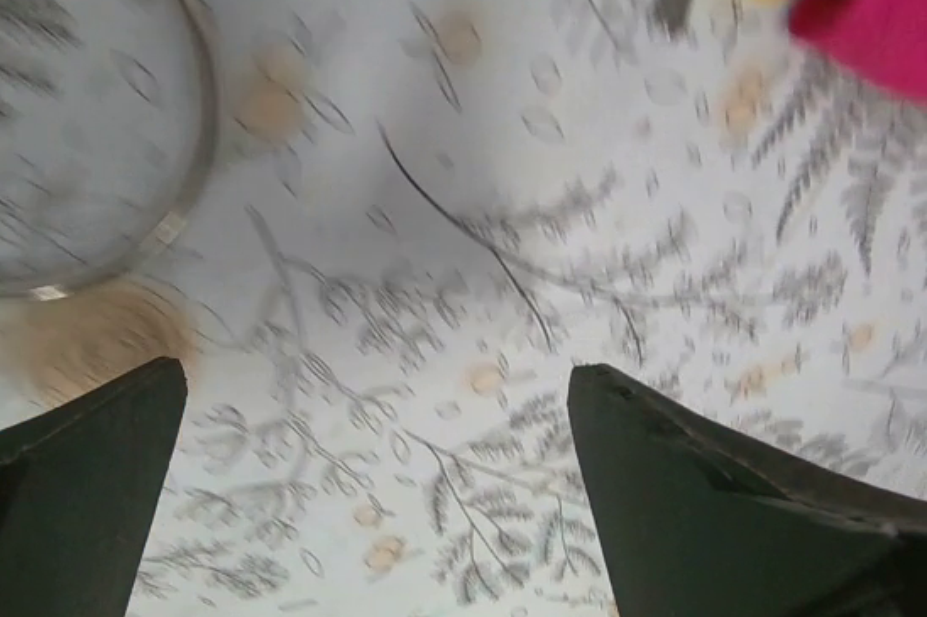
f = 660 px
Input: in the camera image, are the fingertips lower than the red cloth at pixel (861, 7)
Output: Yes.
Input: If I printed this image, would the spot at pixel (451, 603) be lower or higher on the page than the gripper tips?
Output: Lower.
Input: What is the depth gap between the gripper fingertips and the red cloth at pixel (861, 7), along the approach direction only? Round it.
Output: Roughly 6 cm.
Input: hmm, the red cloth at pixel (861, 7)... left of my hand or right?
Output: Right.
